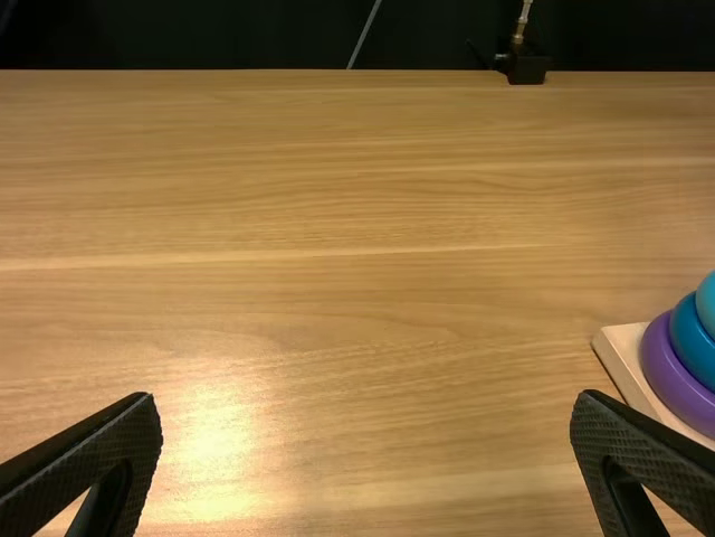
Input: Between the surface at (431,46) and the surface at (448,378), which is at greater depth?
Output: surface at (431,46)
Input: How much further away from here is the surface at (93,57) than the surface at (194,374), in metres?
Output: 0.310
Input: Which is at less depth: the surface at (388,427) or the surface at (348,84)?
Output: surface at (388,427)
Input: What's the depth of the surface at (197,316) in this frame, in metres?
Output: 0.266
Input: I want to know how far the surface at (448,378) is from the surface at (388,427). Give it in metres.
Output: 0.045
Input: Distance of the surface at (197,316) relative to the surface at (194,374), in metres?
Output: 0.042
